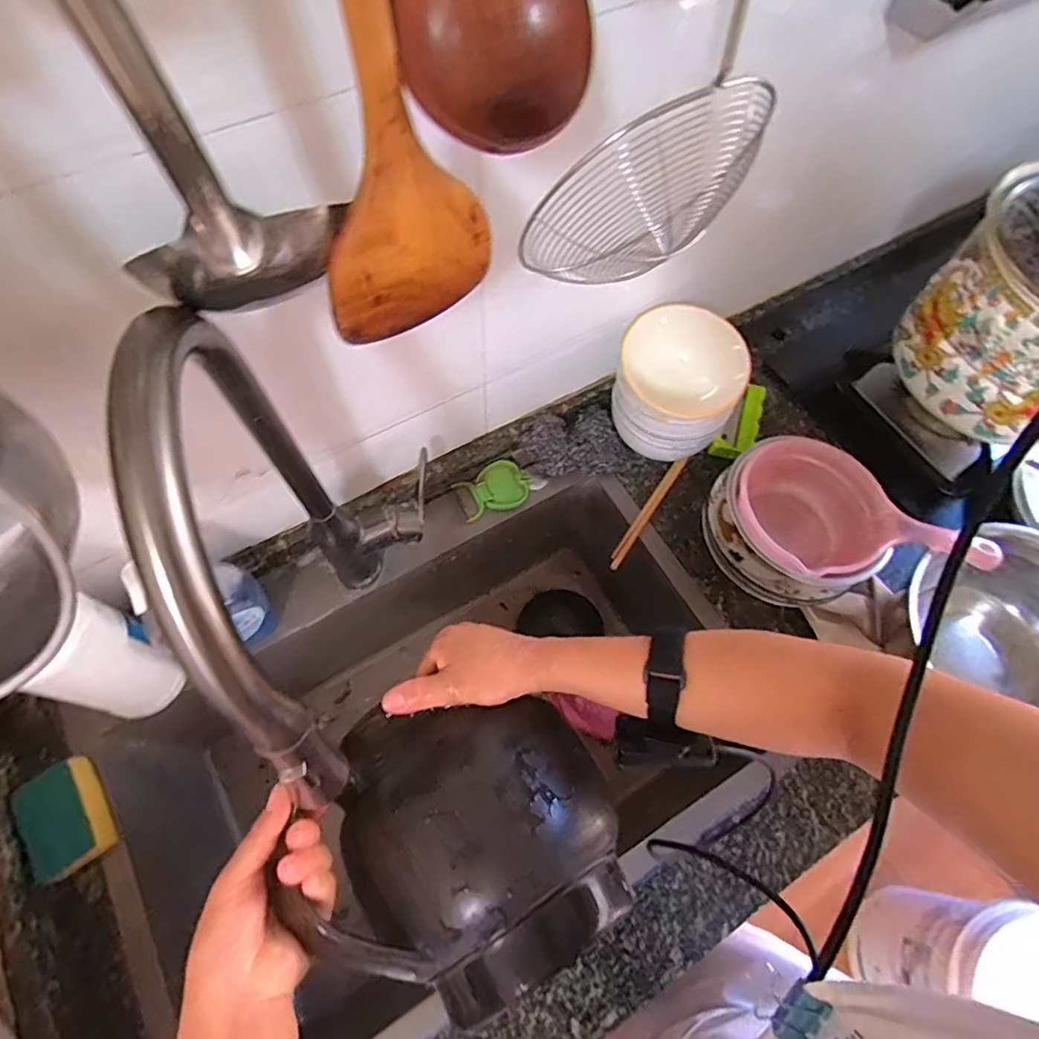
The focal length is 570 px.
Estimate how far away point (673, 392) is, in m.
0.60
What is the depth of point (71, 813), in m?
0.50
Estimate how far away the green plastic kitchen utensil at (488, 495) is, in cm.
68.4
